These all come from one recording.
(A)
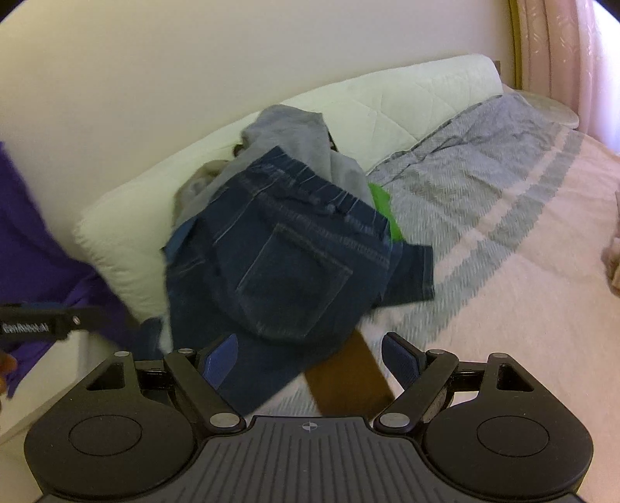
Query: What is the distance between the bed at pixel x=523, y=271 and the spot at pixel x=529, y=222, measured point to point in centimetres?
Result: 12.1cm.
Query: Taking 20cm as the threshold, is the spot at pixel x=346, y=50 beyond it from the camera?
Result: Yep.
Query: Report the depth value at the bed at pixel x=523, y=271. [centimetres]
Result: 39.4cm.
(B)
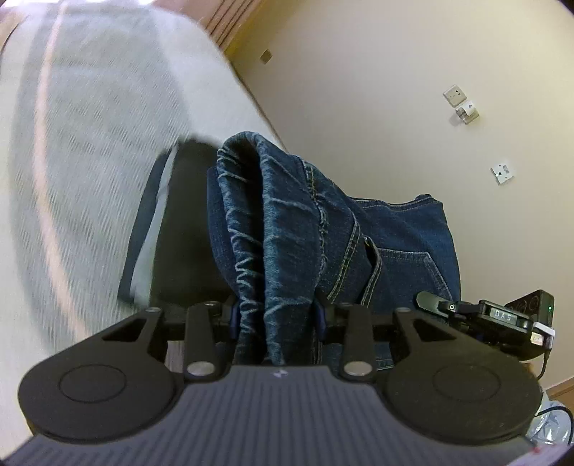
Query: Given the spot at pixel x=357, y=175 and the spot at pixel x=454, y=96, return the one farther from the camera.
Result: The spot at pixel x=357, y=175.
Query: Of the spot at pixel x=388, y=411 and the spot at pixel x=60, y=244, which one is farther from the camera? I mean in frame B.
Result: The spot at pixel x=60, y=244.
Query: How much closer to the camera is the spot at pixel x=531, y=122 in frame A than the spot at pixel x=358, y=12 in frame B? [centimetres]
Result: 43.9cm.
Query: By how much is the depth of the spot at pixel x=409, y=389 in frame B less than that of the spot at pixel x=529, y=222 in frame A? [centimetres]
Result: 38.6cm.
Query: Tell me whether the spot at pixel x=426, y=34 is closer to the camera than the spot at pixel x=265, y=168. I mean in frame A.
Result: Nope.
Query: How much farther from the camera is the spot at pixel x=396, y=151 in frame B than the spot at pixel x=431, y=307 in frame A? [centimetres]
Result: 75.0cm.
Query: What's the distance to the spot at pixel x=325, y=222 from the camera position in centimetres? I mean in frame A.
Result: 39.9cm.
